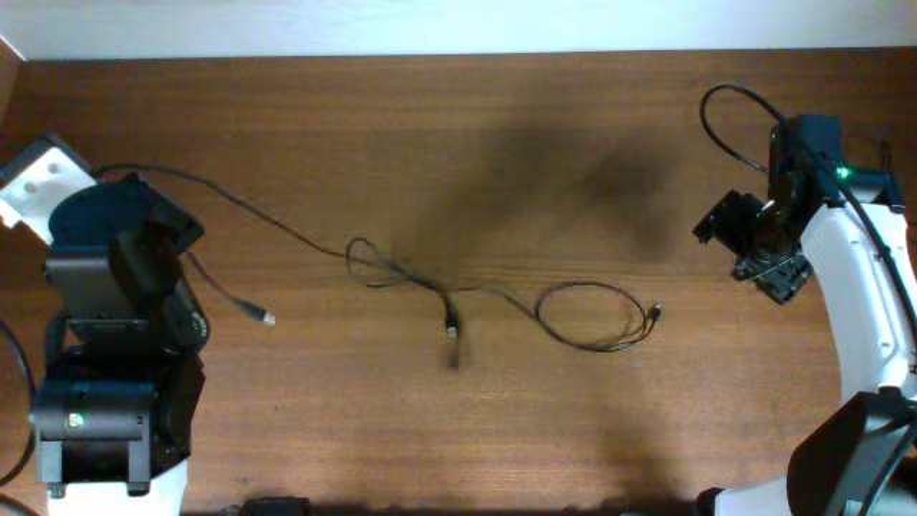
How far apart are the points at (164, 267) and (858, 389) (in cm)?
47.0
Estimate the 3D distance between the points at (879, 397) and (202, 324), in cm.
44.9
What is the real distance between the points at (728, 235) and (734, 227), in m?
0.01
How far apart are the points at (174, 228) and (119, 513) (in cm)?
22.3
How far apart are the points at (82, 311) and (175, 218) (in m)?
0.14
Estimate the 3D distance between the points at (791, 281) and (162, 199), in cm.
63.2
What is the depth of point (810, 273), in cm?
74.3
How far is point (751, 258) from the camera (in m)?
0.72
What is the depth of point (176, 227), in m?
0.52
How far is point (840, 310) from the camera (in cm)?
50.5
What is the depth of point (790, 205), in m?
0.57
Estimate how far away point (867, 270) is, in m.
0.49
